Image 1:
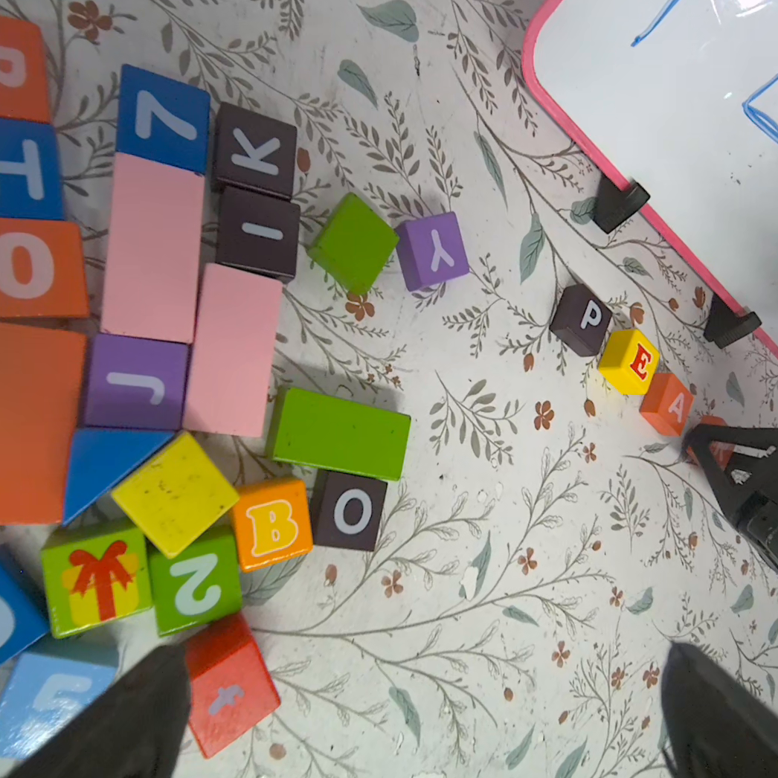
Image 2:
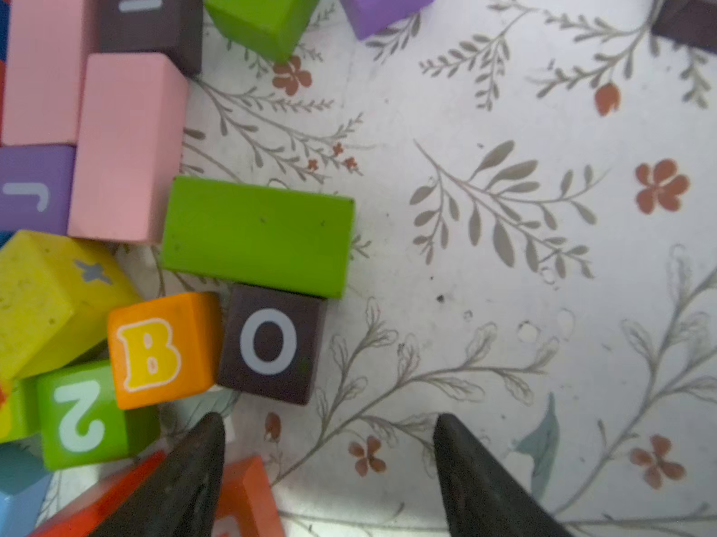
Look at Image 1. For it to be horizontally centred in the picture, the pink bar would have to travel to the right.
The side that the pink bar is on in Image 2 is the left.
